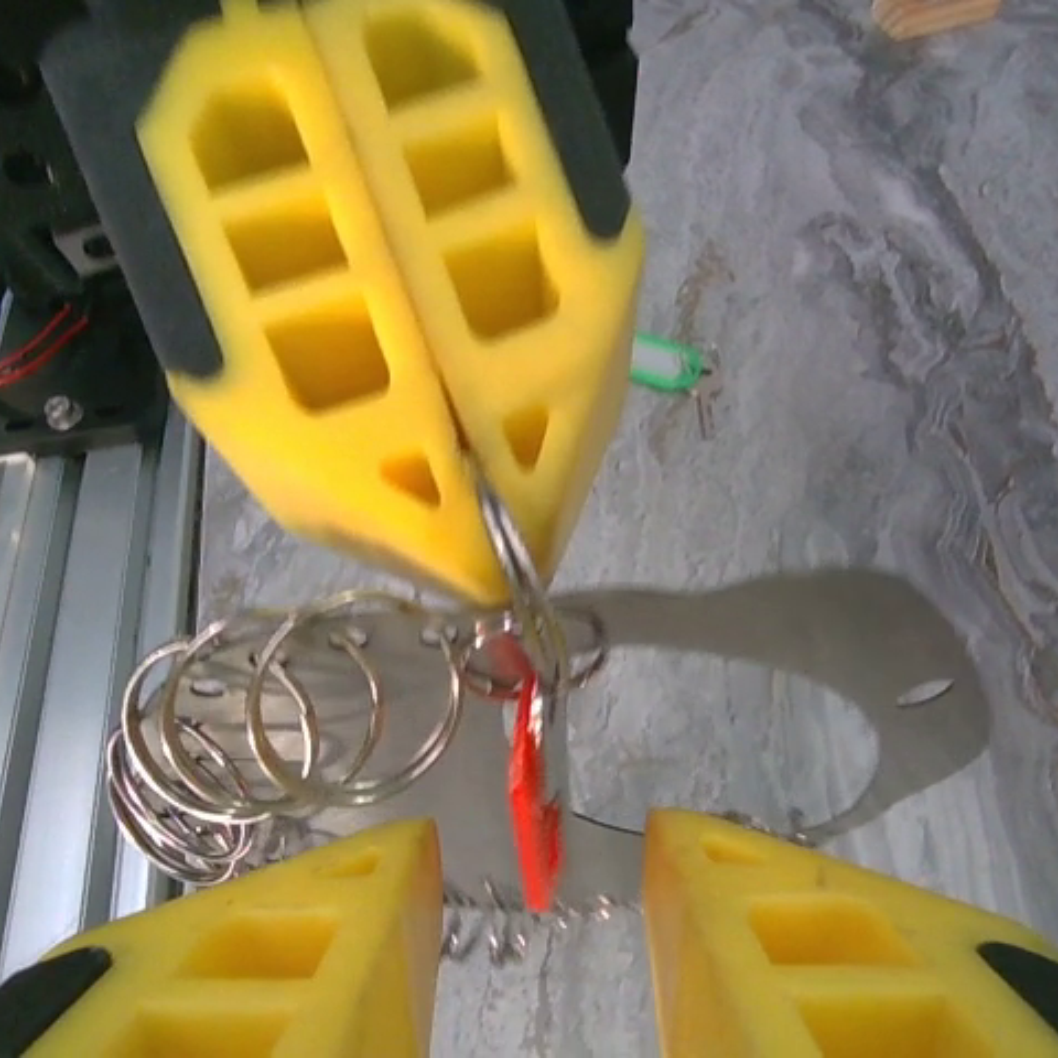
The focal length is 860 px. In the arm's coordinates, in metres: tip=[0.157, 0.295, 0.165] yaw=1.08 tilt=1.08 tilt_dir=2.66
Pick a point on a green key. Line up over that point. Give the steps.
Green key: pixel (657, 360)
Spot straight below the gripper: (563, 1027)
Gap right in the image ≈ 0.045 m
Gap up in the image ≈ 0.223 m
Image right, in the arm's axes = (cos(yaw), sin(yaw)) = (cos(1.08), sin(1.08)) = (0.471, 0.882)
Image up, in the arm's axes = (-sin(yaw), cos(yaw)) = (-0.882, 0.471)
Move = gap right * image right + gap up * image up = 0.045 * (0.471, 0.882) + 0.223 * (-0.882, 0.471) = (-0.175, 0.145) m
Target = tip + move = (0.157, 0.295) + (-0.175, 0.145) = (-0.018, 0.440) m
Length of the move = sqrt((-0.175)^2 + 0.145^2) = 0.227 m
Already lined up (within 0.02 m)? 0.227 >= 0.02, so no
